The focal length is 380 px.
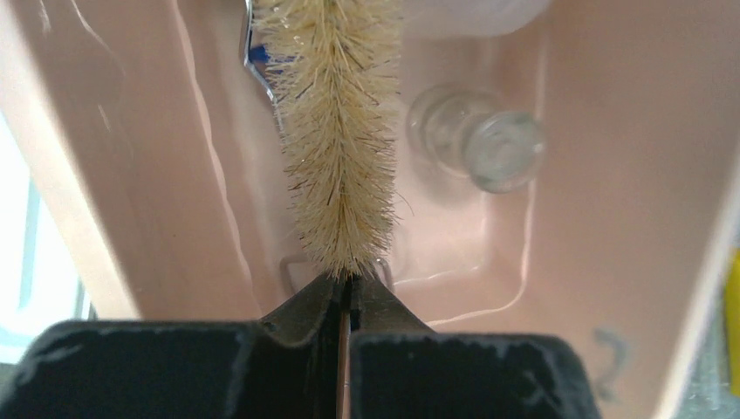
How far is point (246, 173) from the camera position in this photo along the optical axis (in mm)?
227

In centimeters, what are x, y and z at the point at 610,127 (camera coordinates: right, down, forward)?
(11.1, -3.9, 17.1)

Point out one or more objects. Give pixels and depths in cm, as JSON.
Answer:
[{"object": "bristle brush", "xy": [336, 132], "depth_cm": 8.8}, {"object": "pink tub", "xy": [611, 218], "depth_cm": 18.1}]

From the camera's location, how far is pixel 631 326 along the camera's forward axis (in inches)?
7.08

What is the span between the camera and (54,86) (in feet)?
0.269

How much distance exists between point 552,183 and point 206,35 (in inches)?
7.95

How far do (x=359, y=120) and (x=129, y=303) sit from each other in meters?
0.080

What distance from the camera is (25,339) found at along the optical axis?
23.8 cm

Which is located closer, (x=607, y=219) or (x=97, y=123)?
(x=97, y=123)

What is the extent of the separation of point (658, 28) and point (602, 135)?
1.89 inches

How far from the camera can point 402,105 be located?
9.36 inches

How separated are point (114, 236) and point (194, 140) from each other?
82 mm

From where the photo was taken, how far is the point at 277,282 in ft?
0.860

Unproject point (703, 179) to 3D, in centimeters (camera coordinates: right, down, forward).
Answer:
(12.3, -1.2, 13.7)

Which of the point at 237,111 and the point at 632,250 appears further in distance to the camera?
the point at 237,111

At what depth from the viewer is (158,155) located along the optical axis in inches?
5.18

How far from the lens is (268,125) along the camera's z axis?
224mm

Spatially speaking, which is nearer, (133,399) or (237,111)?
(133,399)
